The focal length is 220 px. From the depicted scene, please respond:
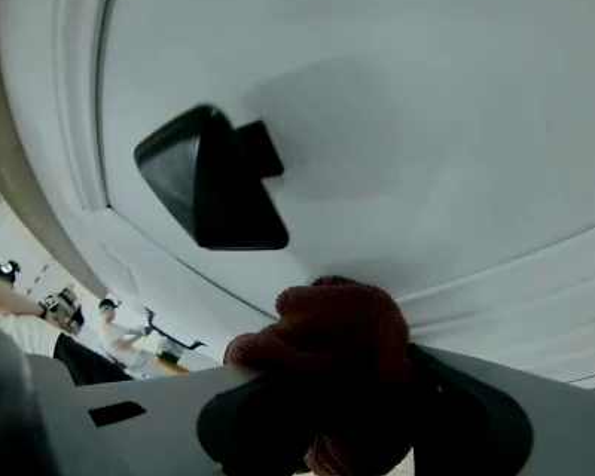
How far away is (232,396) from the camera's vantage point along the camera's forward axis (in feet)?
0.226

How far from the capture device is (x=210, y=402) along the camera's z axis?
6.4 centimetres

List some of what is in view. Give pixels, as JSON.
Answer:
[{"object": "white door", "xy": [445, 81]}, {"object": "cloth", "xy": [333, 350]}, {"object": "handle", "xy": [214, 180]}]

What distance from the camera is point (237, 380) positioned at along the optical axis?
0.264 feet

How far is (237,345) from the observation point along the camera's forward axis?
104 mm
